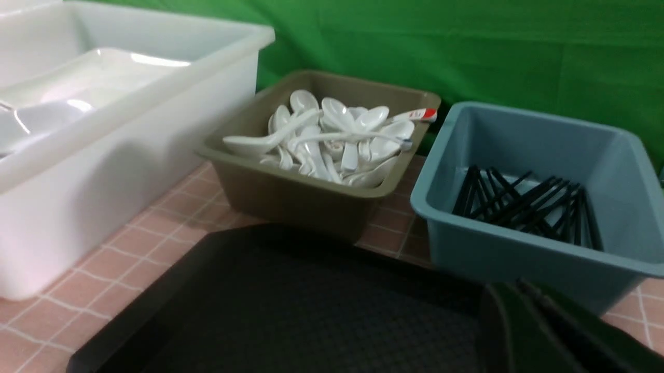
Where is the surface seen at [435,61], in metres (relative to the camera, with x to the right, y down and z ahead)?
(0.125, -0.178, 0.626)

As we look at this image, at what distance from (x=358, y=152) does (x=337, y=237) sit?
10.6 cm

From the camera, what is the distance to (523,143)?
24.43 inches

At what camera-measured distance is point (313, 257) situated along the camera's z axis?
19.35 inches

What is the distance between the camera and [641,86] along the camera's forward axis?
54.5 cm

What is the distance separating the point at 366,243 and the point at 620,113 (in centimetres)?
34.9

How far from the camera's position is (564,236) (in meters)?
0.53

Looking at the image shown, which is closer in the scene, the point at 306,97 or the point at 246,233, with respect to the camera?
the point at 246,233

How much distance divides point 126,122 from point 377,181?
25.9cm

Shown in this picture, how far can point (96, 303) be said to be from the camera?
42.3cm

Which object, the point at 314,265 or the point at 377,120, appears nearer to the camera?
the point at 314,265

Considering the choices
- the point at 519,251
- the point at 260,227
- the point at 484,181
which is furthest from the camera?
the point at 484,181

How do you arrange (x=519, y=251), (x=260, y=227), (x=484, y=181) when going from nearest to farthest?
(x=519, y=251) → (x=260, y=227) → (x=484, y=181)

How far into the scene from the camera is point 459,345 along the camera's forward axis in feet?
1.33

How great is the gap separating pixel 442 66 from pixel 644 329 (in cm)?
38.0

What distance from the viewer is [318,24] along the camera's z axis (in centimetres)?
66.9

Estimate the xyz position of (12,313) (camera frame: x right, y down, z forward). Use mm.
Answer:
(-286, 103, 409)

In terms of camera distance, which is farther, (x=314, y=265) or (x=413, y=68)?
(x=413, y=68)

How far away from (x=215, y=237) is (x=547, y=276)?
1.032 feet

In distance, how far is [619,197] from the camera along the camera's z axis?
536mm

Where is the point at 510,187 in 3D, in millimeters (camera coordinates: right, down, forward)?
(218, -10, 609)

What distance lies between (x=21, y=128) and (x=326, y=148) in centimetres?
32.2

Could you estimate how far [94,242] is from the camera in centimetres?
47.8
